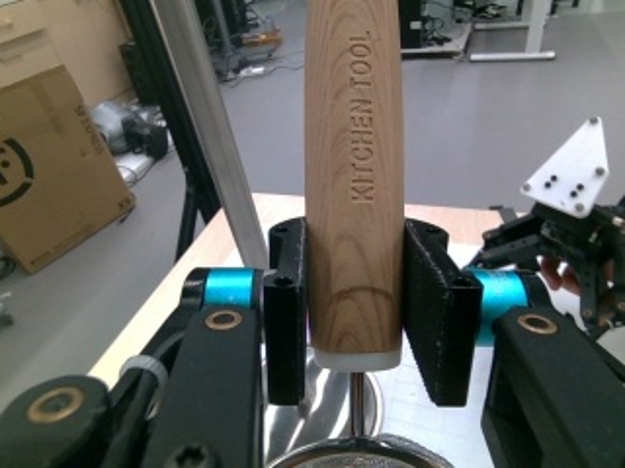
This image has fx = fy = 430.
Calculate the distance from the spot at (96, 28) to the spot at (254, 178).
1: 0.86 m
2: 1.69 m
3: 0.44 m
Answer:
2: 1.69 m
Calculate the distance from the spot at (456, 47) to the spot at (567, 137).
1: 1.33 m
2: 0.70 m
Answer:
1: 1.33 m
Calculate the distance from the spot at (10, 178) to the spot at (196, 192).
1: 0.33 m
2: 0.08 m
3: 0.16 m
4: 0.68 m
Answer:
4: 0.68 m
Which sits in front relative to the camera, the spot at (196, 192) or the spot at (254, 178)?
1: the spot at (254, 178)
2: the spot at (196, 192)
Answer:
2: the spot at (196, 192)
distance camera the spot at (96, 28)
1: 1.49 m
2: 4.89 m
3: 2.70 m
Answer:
3: 2.70 m
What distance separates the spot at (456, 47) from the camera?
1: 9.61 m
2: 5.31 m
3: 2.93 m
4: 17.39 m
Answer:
3: 2.93 m
